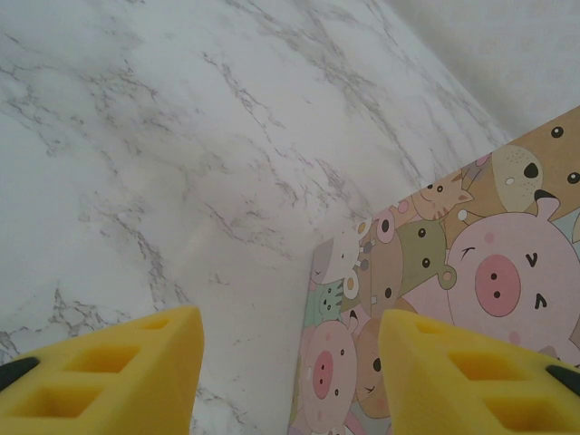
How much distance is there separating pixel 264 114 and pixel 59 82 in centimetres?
16.1

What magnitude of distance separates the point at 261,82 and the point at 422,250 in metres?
0.236

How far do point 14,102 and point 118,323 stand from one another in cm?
15.8

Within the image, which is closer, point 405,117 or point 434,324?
point 434,324

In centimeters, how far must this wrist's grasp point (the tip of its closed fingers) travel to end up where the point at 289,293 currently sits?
18.5

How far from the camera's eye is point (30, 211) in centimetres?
21.0

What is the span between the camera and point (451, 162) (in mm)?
456

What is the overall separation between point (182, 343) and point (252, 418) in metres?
0.185

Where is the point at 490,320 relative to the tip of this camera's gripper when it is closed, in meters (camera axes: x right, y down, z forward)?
(0.078, 0.010, 0.041)

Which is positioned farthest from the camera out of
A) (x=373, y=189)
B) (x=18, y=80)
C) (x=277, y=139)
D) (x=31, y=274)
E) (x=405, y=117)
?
(x=405, y=117)

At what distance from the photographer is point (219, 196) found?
0.277 m

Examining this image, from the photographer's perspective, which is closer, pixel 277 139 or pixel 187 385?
pixel 187 385

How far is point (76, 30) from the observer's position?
0.868 feet

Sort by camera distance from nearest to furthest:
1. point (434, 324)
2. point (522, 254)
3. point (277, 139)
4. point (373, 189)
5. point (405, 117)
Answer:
point (434, 324)
point (522, 254)
point (277, 139)
point (373, 189)
point (405, 117)

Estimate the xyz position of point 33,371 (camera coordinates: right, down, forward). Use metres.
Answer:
(-0.045, 0.027, 0.061)

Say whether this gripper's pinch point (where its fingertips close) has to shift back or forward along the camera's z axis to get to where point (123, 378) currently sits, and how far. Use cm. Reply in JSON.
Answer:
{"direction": "back", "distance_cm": 3.6}

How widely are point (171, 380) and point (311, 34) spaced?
41.3 cm

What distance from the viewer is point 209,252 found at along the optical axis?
0.257 metres

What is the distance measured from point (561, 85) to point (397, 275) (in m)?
0.516

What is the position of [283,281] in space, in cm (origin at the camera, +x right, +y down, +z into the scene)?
(-0.4, 5.1, 27.8)

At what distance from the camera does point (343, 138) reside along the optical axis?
0.370m

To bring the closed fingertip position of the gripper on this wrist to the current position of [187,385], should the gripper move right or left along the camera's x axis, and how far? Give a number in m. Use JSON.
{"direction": "left", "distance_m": 0.025}

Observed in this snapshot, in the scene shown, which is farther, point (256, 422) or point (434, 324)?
point (256, 422)

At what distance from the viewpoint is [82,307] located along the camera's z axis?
0.207 metres

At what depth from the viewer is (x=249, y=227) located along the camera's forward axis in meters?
0.280

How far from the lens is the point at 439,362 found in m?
0.065

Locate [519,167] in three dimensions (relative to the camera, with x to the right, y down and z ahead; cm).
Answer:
(9.9, -2.1, 15.0)
